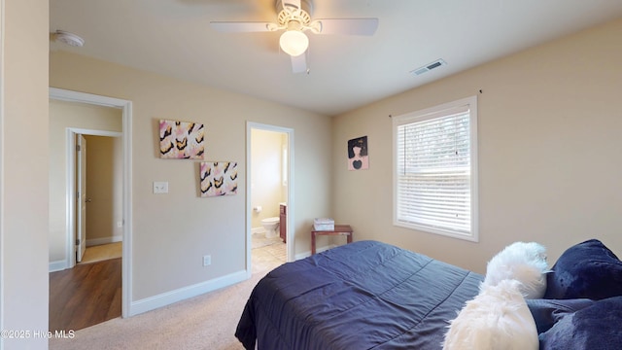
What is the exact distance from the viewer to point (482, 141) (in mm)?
2158

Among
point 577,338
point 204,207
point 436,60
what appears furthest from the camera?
point 204,207

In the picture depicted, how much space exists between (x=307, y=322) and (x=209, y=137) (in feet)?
7.41

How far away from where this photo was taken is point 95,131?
11.4ft

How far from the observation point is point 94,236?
4254mm

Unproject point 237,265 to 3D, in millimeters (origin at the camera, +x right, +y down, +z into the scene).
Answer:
(-946, 1172, 2822)

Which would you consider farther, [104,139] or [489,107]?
[104,139]

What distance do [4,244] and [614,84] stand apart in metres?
3.31

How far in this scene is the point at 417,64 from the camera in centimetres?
212

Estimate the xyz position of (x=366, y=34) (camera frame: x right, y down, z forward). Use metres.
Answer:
(0.36, -0.90, 1.41)

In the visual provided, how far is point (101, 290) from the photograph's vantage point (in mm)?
2605

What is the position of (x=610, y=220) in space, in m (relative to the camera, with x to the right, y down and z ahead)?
(2.12, 0.32, 1.55)

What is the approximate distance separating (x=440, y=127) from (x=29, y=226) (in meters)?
3.10

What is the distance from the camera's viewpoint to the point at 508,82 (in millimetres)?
1980

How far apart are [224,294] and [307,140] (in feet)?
7.85

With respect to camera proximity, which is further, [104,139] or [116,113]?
[104,139]

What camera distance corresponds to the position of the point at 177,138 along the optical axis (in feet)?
7.84

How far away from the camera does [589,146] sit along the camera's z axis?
1624 mm

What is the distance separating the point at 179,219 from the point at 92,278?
5.66 feet

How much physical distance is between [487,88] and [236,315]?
329cm

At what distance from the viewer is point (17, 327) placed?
0.73 metres

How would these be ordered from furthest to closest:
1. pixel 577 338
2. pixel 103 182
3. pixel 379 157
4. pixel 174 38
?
1. pixel 103 182
2. pixel 379 157
3. pixel 174 38
4. pixel 577 338

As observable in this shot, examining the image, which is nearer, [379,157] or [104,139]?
[379,157]
